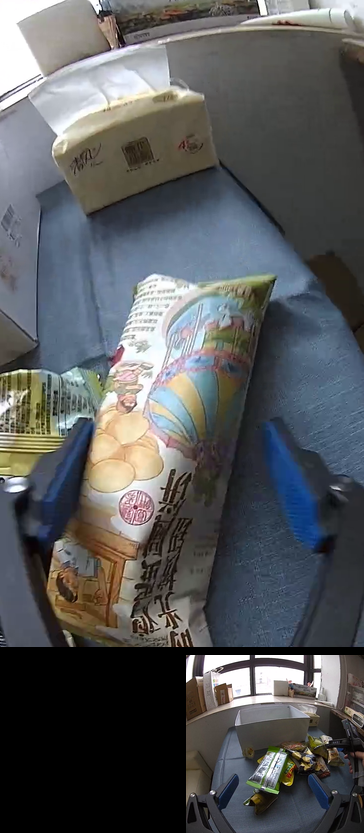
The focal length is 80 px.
The distance from the camera to the crumpled olive packet @ (260, 800) is 6 in.
Compared with point (250, 818), point (258, 717) is farther from the lens by 12 in.
In this image, the depth of the long green packet @ (268, 771) is roughly 8 in.
The extra depth of point (222, 695) over the small round snack @ (250, 752) is 12 in.
The white open box @ (271, 727) is at a depth of 11 in.
